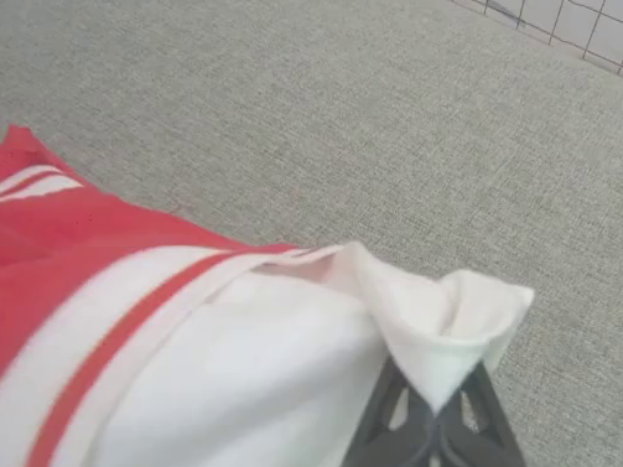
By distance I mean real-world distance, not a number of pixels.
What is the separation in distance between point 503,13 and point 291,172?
0.713 m

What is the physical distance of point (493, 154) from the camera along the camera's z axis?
222 mm

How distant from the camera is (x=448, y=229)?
19.5 cm

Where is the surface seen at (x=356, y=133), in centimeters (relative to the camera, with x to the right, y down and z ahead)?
(1.6, -3.6, 22.6)

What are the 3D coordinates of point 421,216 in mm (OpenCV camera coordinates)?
(36, -6, 199)

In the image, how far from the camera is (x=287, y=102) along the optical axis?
0.772 ft

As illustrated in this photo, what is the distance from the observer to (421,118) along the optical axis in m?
0.234

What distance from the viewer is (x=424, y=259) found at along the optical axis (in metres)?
0.186

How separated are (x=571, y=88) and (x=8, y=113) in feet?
0.713

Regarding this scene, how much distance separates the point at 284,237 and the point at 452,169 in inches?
2.63

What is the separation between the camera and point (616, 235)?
7.71 inches

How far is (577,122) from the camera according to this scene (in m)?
0.241

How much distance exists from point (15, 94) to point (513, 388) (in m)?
0.195

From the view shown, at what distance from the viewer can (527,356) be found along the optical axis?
0.163 m

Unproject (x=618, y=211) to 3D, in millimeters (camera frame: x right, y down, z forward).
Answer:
(108, -8, 204)

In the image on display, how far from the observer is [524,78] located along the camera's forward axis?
25.9 centimetres

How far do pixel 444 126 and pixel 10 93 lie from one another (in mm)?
153
